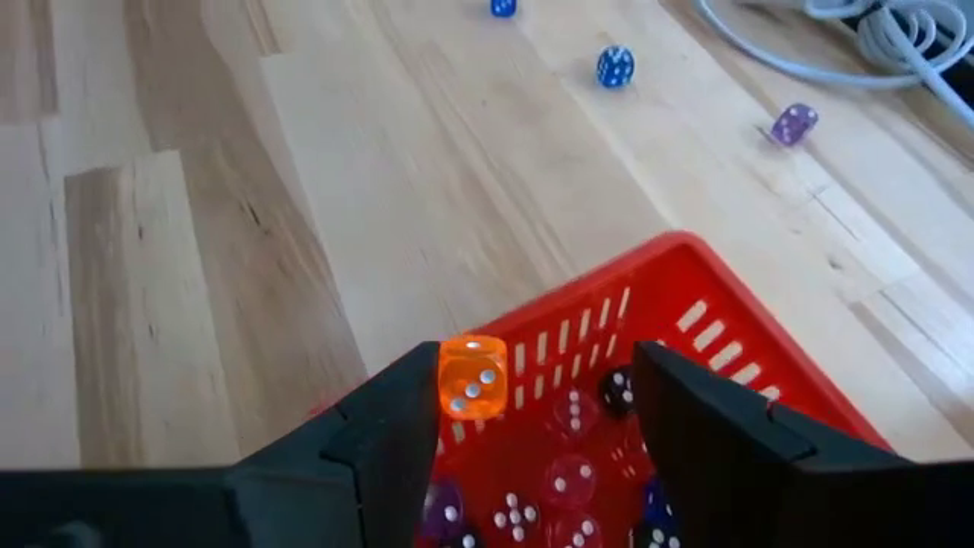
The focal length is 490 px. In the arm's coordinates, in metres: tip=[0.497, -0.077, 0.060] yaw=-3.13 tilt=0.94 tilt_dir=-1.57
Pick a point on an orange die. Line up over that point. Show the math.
Orange die: pixel (474, 378)
Spot straight below the gripper: (528, 429)
Gap right in the image ~ -0.015 m
Gap up in the image ~ -0.008 m (measured parallel to the ground, though from here the point appears above the landing spot)
Image right, in the arm's axes = (cos(yaw), sin(yaw)) = (cos(-3.13), sin(-3.13)) = (-1.000, -0.012)
Image up, in the arm's axes = (-sin(yaw), cos(yaw)) = (0.012, -1.000)
Move = gap right * image right + gap up * image up = -0.015 * (-1.000, -0.012) + (-0.008) * (0.012, -1.000) = (0.015, 0.008) m
Target = tip + move = (0.497, -0.077) + (0.015, 0.008) = (0.512, -0.069) m
Distance to move = sqrt(0.015**2 + 0.008**2) = 0.017 m
Lined up to begin with (within 0.02 m)? 0.017 < 0.02, so yes
